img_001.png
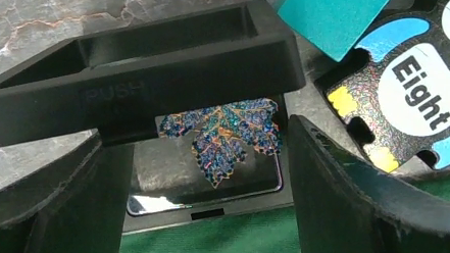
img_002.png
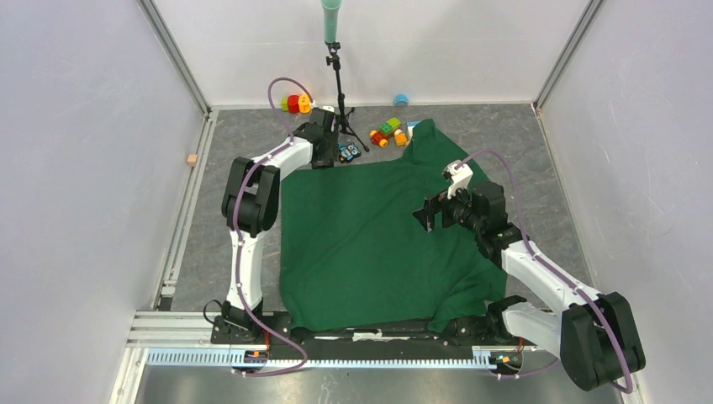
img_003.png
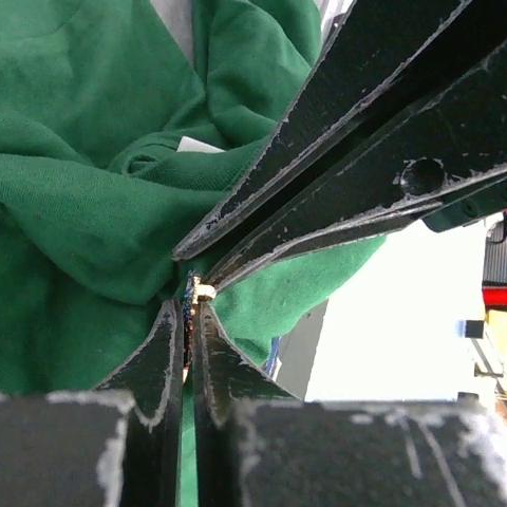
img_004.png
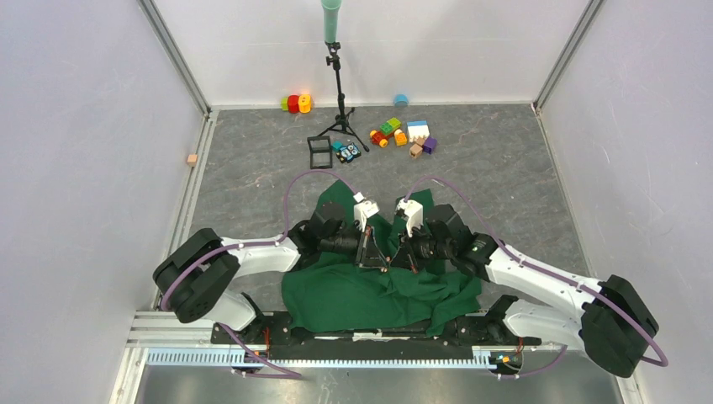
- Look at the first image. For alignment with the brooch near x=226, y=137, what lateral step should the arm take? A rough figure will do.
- About 5mm to the right.
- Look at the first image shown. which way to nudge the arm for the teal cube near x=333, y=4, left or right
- The teal cube near x=333, y=4? right.
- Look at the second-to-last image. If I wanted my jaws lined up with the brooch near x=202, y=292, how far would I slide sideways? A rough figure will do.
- 3mm to the right, roughly.
